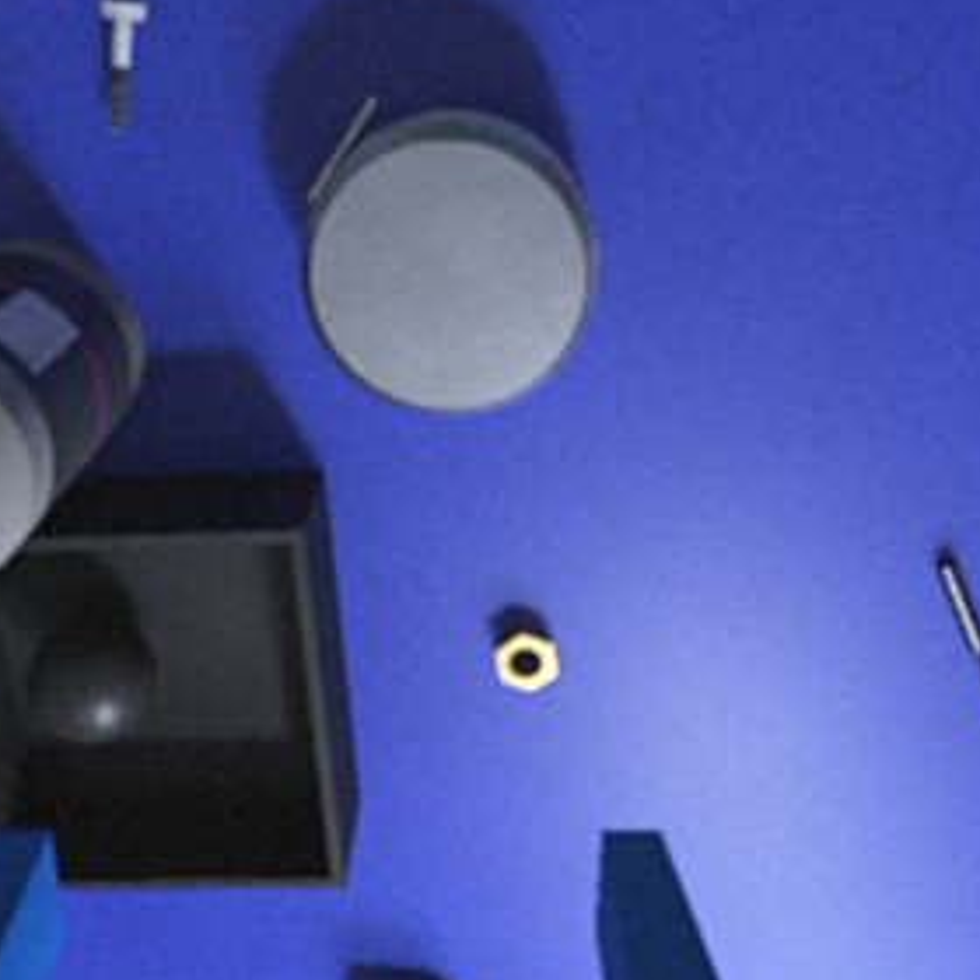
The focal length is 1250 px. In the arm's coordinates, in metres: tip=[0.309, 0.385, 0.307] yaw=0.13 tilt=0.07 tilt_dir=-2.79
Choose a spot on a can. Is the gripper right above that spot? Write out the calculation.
Can: at (449, 264)
Where the gripper would land: (451, 276)
Error right in the picture ≈ 0.000 m
Error up in the picture ≈ 0.004 m
Picture right, in the arm's axes = (cos(yaw), sin(yaw)) = (cos(0.13), sin(0.13)) = (0.992, 0.130)
Picture up, in the arm's axes = (-sin(yaw), cos(yaw)) = (-0.130, 0.992)
Move = error right × picture right + error up × picture up = 0.000 × (0.992, 0.130) + 0.004 × (-0.130, 0.992) = (-0.001, 0.004) m
Goal = tip + move = (0.309, 0.385) + (-0.001, 0.004) = (0.308, 0.389) m
Length of the move = √((-0.001)² + 0.004²) = 0.004 m
Lined up (within 0.02 m)? 0.004 < 0.02, so yes
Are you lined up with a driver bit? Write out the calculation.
Driver bit: at (341, 148)
Where the gripper would land: (451, 276)
Error right in the picture ≈ -0.034 m
Error up in the picture ≈ 0.030 m
Picture right, in the arm's axes = (cos(yaw), sin(yaw)) = (cos(0.13), sin(0.13)) = (0.992, 0.130)
Picture up, in the arm's axes = (-sin(yaw), cos(yaw)) = (-0.130, 0.992)
Move = error right × picture right + error up × picture up = -0.034 × (0.992, 0.130) + 0.030 × (-0.130, 0.992) = (-0.038, 0.025) m
Goal = tip + move = (0.309, 0.385) + (-0.038, 0.025) = (0.271, 0.410) m
Length of the move = √((-0.038)² + 0.025²) = 0.045 m
Lined up (within 0.02 m)? 0.045 ≥ 0.02, so no
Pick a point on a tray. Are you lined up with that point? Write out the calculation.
Tray: at (218, 698)
Where the gripper would land: (451, 276)
Error right in the picture ≈ -0.084 m
Error up in the picture ≈ -0.165 m
Picture right, in the arm's axes = (cos(yaw), sin(yaw)) = (cos(0.13), sin(0.13)) = (0.992, 0.130)
Picture up, in the arm's axes = (-sin(yaw), cos(yaw)) = (-0.130, 0.992)
Move = error right × picture right + error up × picture up = -0.084 × (0.992, 0.130) + (-0.165) × (-0.130, 0.992) = (-0.062, -0.175) m
Goal = tip + move = (0.309, 0.385) + (-0.062, -0.175) = (0.247, 0.210) m
Length of the move = √((-0.062)² + (-0.175)²) = 0.186 m
Lined up (within 0.02 m)? 0.186 ≥ 0.02, so no
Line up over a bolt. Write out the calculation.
Bolt: at (120, 54)
Where the gripper would land: (451, 276)
Error right in the picture ≈ -0.097 m
Error up in the picture ≈ 0.056 m
Picture right, in the arm's axes = (cos(yaw), sin(yaw)) = (cos(0.13), sin(0.13)) = (0.992, 0.130)
Picture up, in the arm's axes = (-sin(yaw), cos(yaw)) = (-0.130, 0.992)
Move = error right × picture right + error up × picture up = -0.097 × (0.992, 0.130) + 0.056 × (-0.130, 0.992) = (-0.104, 0.043) m
Goal = tip + move = (0.309, 0.385) + (-0.104, 0.043) = (0.205, 0.428) m
Length of the move = √((-0.104)² + 0.043²) = 0.113 m
Lined up to begin with (within 0.02 m)? 0.113 ≥ 0.02, so no
